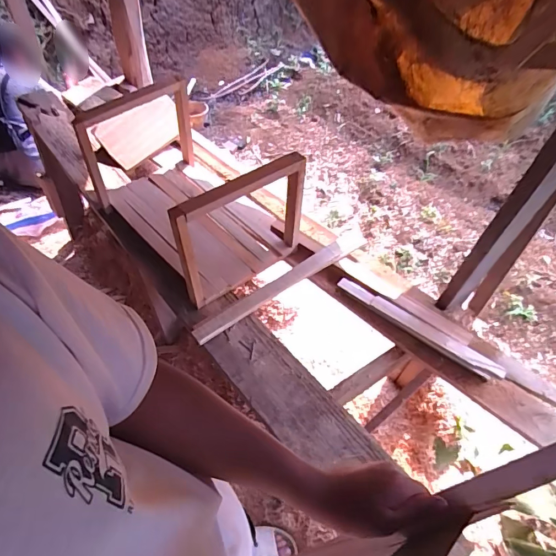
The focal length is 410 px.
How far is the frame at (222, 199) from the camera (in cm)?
98.6
